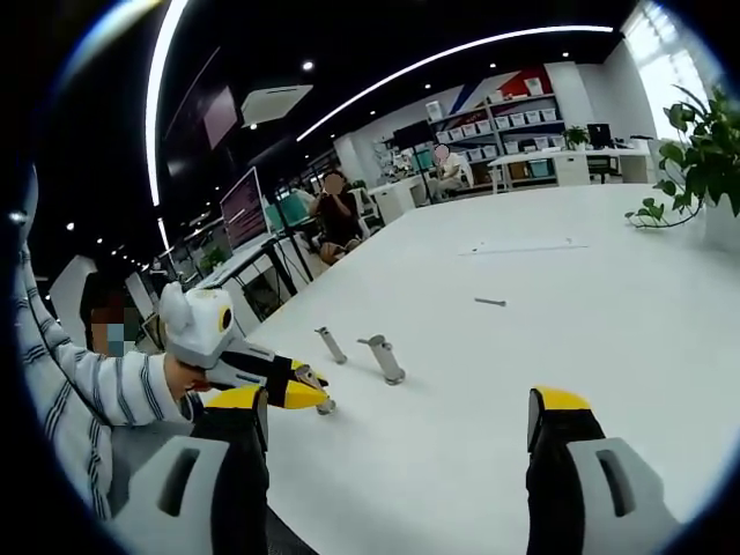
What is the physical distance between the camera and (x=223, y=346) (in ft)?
0.696

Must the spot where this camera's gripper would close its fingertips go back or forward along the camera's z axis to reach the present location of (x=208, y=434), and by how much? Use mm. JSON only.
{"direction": "back", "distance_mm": 45}

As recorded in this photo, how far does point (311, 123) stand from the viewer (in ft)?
13.579

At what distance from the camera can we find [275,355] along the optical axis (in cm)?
25.8

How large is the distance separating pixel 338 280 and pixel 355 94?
14.745 ft

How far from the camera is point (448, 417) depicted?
0.692 feet

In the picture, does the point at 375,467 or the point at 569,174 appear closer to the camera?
the point at 375,467

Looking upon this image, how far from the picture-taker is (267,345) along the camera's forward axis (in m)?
0.477

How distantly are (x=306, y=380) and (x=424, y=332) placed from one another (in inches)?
7.16

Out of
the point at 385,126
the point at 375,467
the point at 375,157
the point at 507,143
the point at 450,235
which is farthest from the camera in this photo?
the point at 375,157

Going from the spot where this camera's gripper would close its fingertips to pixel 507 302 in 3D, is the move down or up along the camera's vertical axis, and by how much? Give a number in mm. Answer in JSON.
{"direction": "up", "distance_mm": 34}

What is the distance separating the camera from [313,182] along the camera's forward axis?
17.255ft

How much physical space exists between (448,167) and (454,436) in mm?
4328

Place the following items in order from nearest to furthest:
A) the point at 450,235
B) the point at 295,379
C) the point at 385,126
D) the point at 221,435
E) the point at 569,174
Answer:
the point at 221,435
the point at 295,379
the point at 450,235
the point at 569,174
the point at 385,126

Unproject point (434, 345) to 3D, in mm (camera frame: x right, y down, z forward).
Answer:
(64, 82, 315)

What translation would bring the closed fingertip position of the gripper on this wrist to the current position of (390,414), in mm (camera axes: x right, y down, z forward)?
(1, 81, 115)

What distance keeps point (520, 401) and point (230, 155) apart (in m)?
1.049

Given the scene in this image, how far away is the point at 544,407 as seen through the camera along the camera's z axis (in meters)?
0.098

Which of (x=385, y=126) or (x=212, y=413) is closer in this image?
(x=212, y=413)

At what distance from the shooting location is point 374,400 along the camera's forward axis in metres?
0.265

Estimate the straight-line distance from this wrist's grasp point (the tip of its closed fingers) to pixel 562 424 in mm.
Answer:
93

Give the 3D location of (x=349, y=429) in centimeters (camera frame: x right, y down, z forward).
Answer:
(-4.0, 16.3, 23.7)

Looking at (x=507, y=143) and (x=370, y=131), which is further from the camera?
(x=370, y=131)

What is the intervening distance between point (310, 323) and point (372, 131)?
248.62 inches

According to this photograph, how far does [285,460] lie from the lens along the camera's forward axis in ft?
0.694

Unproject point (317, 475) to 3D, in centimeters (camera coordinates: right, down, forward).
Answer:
(-7.1, 19.8, 18.7)

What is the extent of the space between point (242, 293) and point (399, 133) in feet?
10.867
